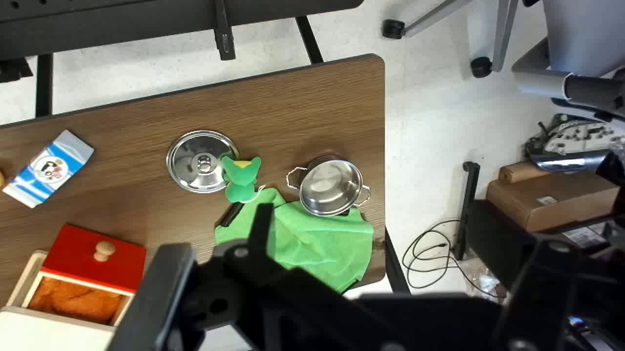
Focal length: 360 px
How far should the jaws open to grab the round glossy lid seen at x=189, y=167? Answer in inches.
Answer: 3.0 in
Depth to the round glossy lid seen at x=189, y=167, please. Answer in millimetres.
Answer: 503 mm
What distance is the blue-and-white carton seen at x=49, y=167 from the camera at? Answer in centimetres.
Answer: 42.5 cm
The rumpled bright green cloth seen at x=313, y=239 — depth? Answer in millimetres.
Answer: 588 mm
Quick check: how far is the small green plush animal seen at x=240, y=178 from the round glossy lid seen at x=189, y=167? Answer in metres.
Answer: 0.076 m
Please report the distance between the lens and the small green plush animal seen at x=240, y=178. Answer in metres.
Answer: 0.494 m
